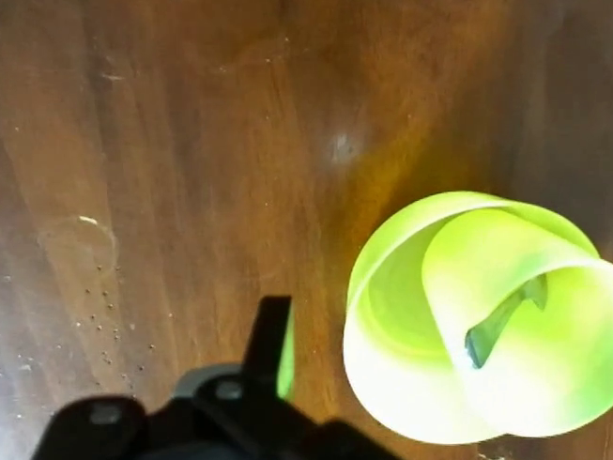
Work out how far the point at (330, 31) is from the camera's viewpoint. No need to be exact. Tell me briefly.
It's roughly 28 centimeters from the lens.
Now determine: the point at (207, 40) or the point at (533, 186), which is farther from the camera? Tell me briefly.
The point at (533, 186) is the farther one.
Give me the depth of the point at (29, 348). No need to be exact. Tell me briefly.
Looks like 32 centimeters.
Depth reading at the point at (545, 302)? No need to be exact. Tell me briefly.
Its depth is about 30 centimeters.
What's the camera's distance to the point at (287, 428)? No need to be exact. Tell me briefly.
About 10 centimeters.
